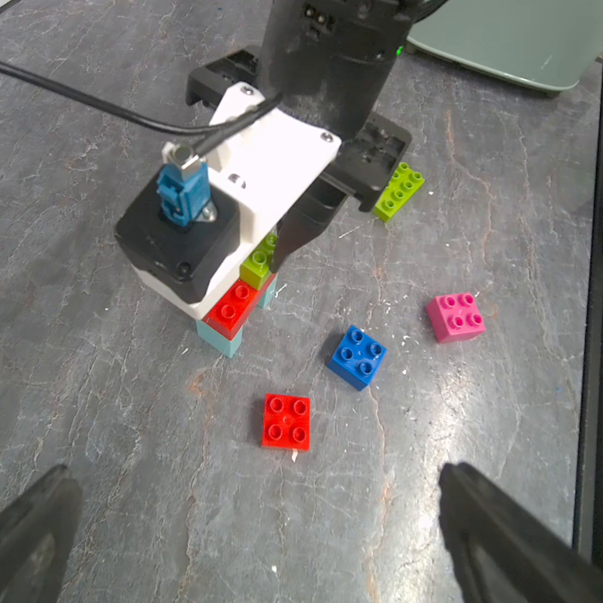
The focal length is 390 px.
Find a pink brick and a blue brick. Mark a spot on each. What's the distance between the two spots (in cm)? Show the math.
Pink brick: at (455, 317), depth ≈ 30.3 cm
Blue brick: at (360, 354), depth ≈ 28.7 cm
Offset across the image ≈ 8.3 cm
Depth offset = 30.3 - 28.7 = 1.6 cm
Straight-line distance = √(offset across the image² + depth offset²) = √(8.3² + 1.6²) = 8.5 cm
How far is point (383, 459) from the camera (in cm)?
27.3
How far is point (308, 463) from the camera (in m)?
0.268
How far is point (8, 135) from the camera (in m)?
0.383
